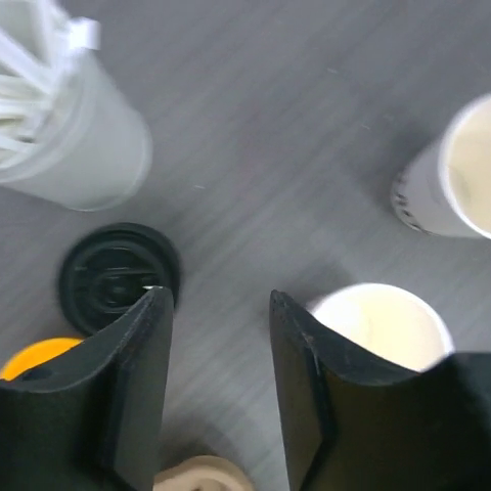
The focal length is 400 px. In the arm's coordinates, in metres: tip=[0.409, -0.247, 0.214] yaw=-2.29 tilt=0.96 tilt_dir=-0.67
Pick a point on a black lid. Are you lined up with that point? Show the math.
Black lid: at (110, 268)
Going straight down, the gripper lands at: (236, 288)
Gap right in the picture ≈ -0.084 m
Gap up in the picture ≈ 0.014 m
Picture right, in the arm's axes = (cos(yaw), sin(yaw)) = (cos(-2.29), sin(-2.29)) = (-0.659, -0.752)
Picture up, in the arm's axes = (-sin(yaw), cos(yaw)) = (0.752, -0.659)
Move = gap right × picture right + gap up × picture up = -0.084 × (-0.659, -0.752) + 0.014 × (0.752, -0.659) = (0.066, 0.054) m
Target = tip + move = (0.409, -0.247) + (0.066, 0.054) = (0.475, -0.193) m
Distance to move = √(0.066² + 0.054²) = 0.085 m
Lined up (within 0.02 m)? 0.085 ≥ 0.02, so no
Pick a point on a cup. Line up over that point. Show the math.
Cup: at (484, 179)
Going straight down, the gripper lands at: (236, 288)
Gap right in the picture ≈ 0.194 m
Gap up in the picture ≈ 0.085 m
Picture right, in the arm's axes = (cos(yaw), sin(yaw)) = (cos(-2.29), sin(-2.29)) = (-0.659, -0.752)
Picture up, in the arm's axes = (-sin(yaw), cos(yaw)) = (0.752, -0.659)
Move = gap right × picture right + gap up × picture up = 0.194 × (-0.659, -0.752) + 0.085 × (0.752, -0.659) = (-0.064, -0.202) m
Target = tip + move = (0.409, -0.247) + (-0.064, -0.202) = (0.345, -0.449) m
Distance to move = √((-0.064)² + (-0.202)²) = 0.212 m
Already lined up (within 0.02 m)? 0.212 ≥ 0.02, so no
